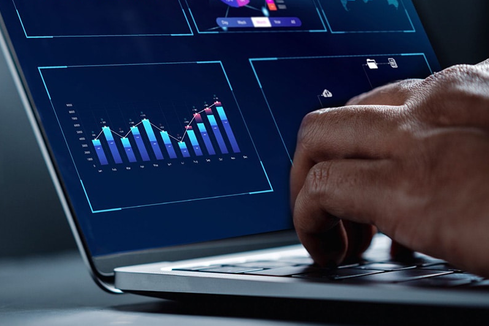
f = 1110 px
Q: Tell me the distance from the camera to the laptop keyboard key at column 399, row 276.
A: About 37.9 cm.
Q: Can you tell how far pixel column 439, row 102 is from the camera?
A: About 37.6 cm.
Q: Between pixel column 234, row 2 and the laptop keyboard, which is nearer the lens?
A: The laptop keyboard.
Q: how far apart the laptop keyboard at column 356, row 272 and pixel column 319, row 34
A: About 15.5 cm.
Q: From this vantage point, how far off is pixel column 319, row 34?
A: About 51.5 cm.
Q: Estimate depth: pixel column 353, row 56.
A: About 51.7 cm.
